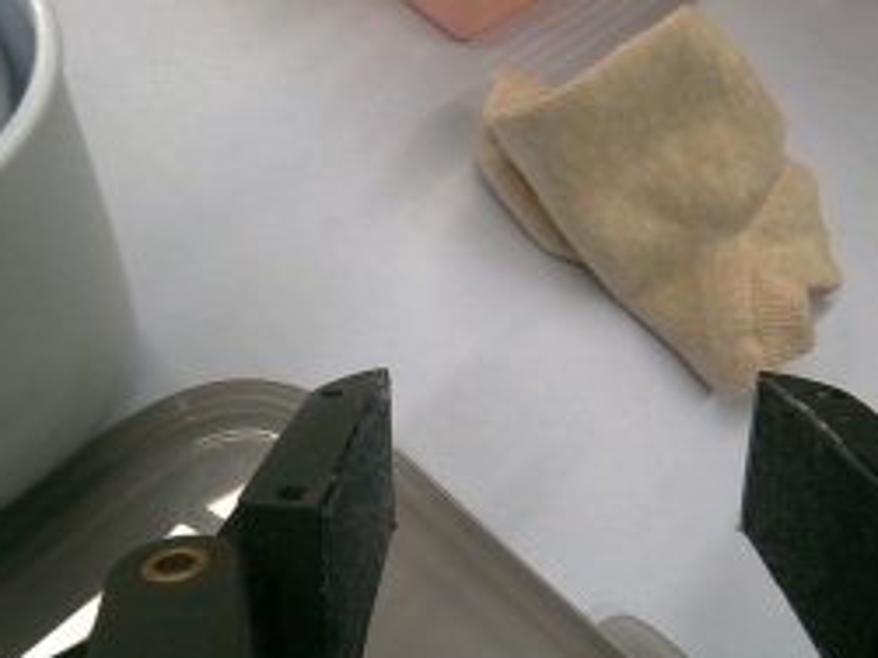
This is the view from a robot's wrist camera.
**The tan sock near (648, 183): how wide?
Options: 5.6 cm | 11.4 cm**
5.6 cm

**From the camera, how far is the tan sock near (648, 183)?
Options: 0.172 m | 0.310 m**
0.172 m

